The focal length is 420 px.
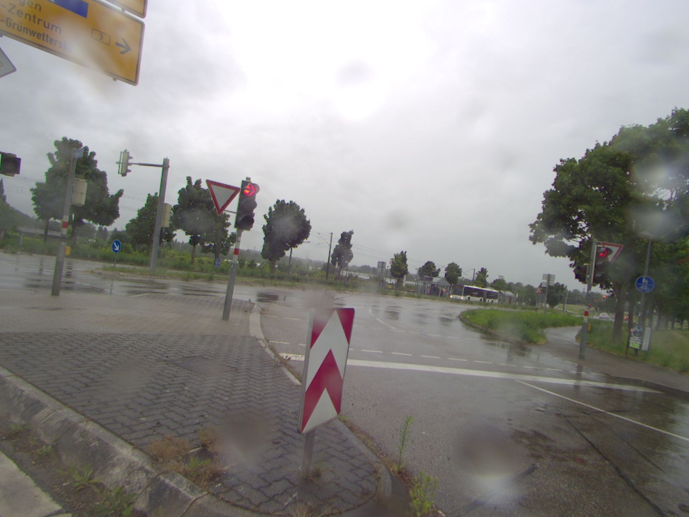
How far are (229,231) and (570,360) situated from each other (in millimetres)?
55788

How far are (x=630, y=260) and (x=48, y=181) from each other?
42111 millimetres

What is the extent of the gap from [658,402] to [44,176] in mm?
44253

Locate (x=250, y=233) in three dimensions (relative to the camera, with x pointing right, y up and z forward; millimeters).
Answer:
(-2276, 570, 10390)

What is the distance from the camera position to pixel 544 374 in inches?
378

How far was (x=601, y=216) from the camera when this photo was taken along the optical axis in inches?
656

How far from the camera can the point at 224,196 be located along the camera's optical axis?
33.3 ft

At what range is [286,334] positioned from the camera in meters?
9.81

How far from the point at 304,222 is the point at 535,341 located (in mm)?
38105

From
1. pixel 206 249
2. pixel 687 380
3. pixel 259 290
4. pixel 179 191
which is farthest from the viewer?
pixel 206 249

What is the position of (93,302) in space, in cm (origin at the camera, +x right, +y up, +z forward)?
(-591, -101, 1010)

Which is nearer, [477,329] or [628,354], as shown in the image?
[628,354]

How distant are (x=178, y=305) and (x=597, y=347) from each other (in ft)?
54.4

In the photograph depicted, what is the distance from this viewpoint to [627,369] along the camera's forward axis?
11.9 metres

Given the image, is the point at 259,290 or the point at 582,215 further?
the point at 259,290

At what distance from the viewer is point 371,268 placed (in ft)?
9.35

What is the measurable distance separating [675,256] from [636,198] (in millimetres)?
10917

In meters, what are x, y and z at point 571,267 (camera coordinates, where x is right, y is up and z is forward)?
(14.50, -0.57, 26.84)

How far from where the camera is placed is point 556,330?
24.7 meters

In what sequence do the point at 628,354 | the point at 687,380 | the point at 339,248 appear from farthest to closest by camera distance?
1. the point at 339,248
2. the point at 628,354
3. the point at 687,380

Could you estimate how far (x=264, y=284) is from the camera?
82.4 ft

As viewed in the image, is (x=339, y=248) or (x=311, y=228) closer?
(x=311, y=228)

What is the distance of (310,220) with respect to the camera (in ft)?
168
